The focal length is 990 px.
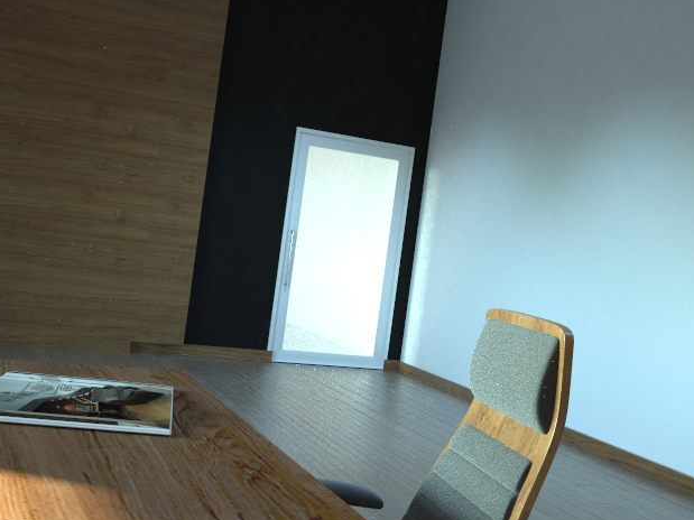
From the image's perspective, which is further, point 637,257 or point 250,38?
point 250,38

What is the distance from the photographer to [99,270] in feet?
27.9

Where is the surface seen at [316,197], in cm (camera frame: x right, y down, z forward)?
(-28, -58, 927)

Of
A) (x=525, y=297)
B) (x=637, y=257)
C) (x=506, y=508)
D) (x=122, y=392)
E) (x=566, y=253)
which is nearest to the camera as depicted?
(x=506, y=508)

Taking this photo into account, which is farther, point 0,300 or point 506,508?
point 0,300

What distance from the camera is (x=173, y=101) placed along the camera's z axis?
28.3 feet

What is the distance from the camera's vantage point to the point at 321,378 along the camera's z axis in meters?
8.53

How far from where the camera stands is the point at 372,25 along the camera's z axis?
367 inches

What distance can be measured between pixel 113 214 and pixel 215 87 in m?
1.40

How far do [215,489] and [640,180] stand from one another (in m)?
5.37

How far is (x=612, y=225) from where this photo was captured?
22.0ft

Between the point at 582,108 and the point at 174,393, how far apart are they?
17.7 ft

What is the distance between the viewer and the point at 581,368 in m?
6.87

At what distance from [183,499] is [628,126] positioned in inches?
224

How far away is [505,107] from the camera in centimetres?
829

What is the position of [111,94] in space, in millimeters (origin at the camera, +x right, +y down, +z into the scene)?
(-1957, -1382, 8432)

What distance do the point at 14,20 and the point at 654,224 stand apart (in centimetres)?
526

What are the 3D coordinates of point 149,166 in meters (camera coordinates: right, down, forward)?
(-1.67, -0.80, 8.58)

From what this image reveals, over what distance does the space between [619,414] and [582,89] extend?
242 centimetres

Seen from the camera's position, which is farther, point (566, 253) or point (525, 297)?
point (525, 297)

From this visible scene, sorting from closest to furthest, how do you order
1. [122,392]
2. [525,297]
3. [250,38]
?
[122,392]
[525,297]
[250,38]

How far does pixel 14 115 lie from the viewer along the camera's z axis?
26.8ft

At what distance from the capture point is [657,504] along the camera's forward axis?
17.5ft
